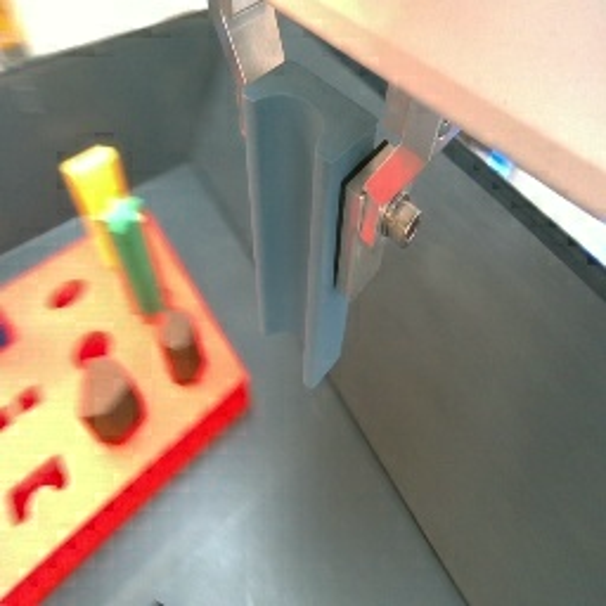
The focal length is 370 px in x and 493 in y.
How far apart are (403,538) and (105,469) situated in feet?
0.893

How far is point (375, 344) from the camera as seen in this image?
37.8 centimetres

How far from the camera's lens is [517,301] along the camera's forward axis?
0.304 m

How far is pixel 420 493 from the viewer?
1.130 feet

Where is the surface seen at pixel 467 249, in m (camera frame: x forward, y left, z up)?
(0.330, -0.154, 0.036)

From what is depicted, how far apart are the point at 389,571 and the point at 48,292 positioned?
405 millimetres

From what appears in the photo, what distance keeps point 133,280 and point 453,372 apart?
11.79 inches

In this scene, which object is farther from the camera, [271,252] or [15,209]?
[15,209]

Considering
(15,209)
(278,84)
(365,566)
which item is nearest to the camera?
(278,84)

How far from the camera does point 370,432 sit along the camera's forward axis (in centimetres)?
37.8

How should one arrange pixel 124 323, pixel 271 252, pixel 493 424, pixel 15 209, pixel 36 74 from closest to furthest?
1. pixel 271 252
2. pixel 493 424
3. pixel 124 323
4. pixel 36 74
5. pixel 15 209

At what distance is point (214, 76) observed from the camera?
544 mm

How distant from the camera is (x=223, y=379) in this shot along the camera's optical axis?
0.357 meters

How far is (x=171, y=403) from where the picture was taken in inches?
13.49

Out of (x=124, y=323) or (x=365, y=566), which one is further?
(x=124, y=323)

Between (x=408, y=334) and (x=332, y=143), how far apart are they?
0.278 metres

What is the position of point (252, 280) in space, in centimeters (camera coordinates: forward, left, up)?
(47.8, 5.7, 2.2)

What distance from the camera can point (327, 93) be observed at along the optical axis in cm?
11.5

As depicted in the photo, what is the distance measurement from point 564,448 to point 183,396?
1.046 ft

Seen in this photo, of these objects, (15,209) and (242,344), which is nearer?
(242,344)

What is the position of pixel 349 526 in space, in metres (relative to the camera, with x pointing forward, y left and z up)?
(0.347, -0.050, -0.159)

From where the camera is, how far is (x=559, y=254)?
292mm

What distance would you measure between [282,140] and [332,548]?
11.93 inches
